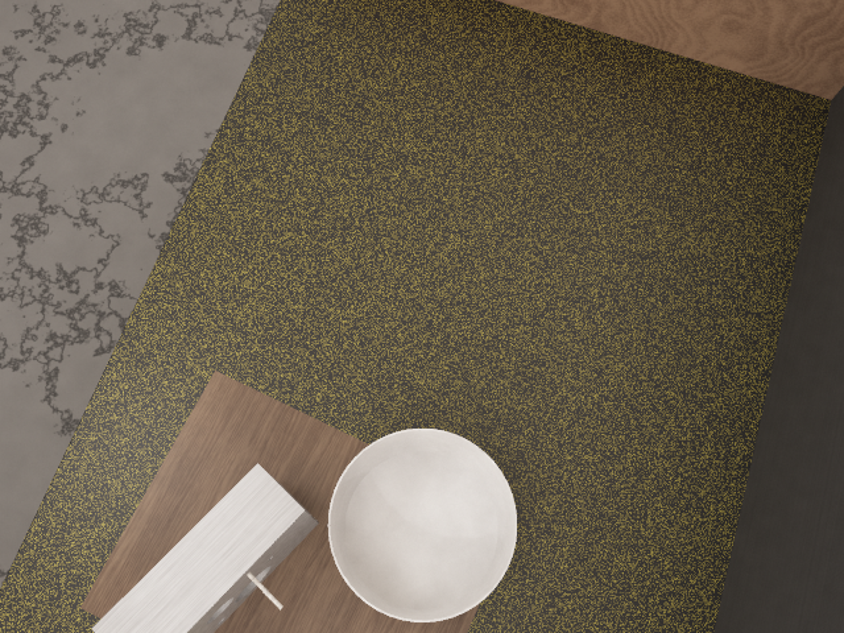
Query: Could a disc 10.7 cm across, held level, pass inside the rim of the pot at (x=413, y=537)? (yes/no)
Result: Yes
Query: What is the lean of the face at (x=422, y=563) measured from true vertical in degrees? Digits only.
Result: 90
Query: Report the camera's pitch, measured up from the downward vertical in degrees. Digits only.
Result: 18
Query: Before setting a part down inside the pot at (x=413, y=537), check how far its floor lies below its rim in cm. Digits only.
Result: 8.7
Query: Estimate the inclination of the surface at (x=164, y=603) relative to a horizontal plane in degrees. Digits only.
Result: 0
